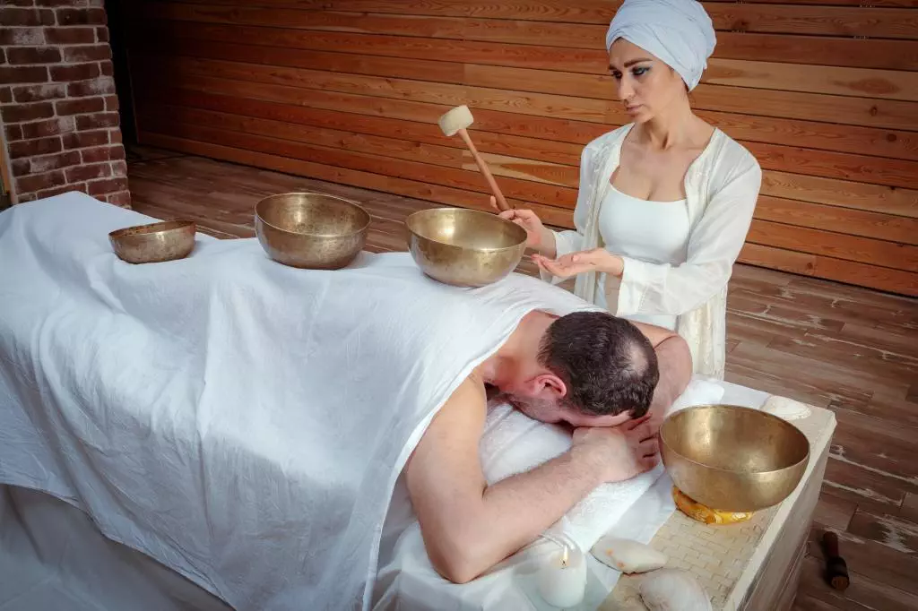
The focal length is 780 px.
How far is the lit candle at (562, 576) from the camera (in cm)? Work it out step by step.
Opposite edges: (563, 544), (563, 608)
Actual span ≈ 9.3 cm
Apparent span = 608 - 544 = 64 px
Distance = focal length × actual span / apparent span = 780 × 9.3 / 64 = 113.3 cm
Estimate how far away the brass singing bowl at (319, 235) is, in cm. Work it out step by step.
Opposite edges: (254, 224), (367, 233)
Actual span ≈ 25.9 cm
Apparent span = √((367 - 254)² + (233 - 224)²) = 113 px
Distance = focal length × actual span / apparent span = 780 × 25.9 / 113 = 178.8 cm
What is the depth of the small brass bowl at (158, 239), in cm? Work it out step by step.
Opposite edges: (111, 245), (195, 234)
Actual span ≈ 20.8 cm
Apparent span = √((195 - 111)² + (245 - 234)²) = 85 px
Distance = focal length × actual span / apparent span = 780 × 20.8 / 85 = 190.9 cm
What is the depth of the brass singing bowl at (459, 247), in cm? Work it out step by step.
Opposite edges: (408, 247), (526, 247)
Actual span ≈ 23.5 cm
Apparent span = 526 - 408 = 118 px
Distance = focal length × actual span / apparent span = 780 × 23.5 / 118 = 155.3 cm
